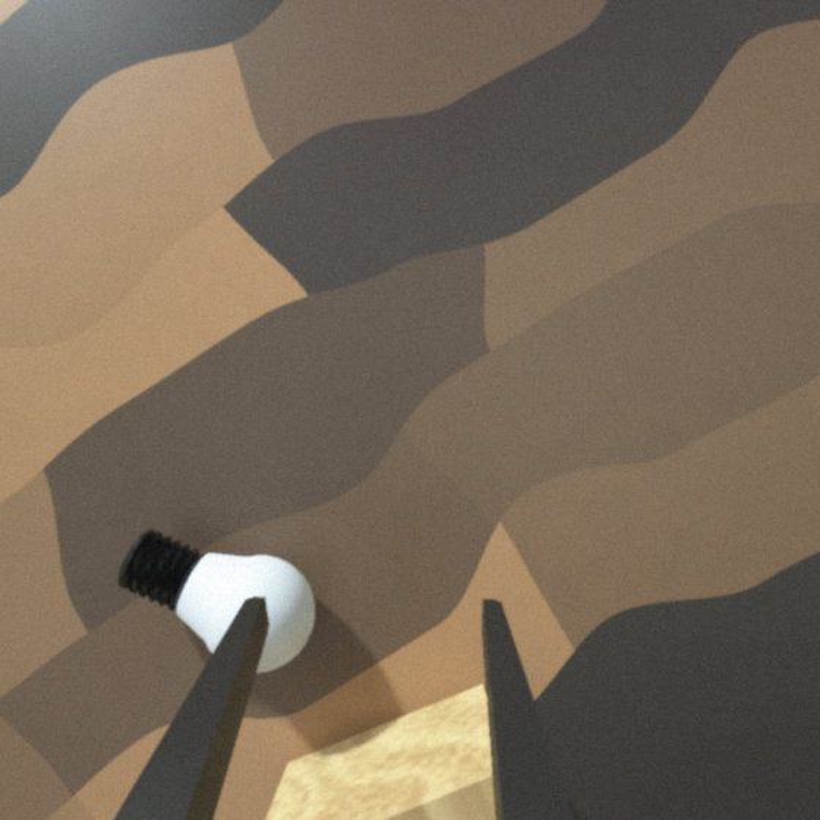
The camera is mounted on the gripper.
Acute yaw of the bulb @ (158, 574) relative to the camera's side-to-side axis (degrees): 24°
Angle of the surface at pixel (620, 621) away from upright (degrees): 90°
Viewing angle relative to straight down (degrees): 3°
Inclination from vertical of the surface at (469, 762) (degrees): 0°
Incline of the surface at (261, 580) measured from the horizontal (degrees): 48°
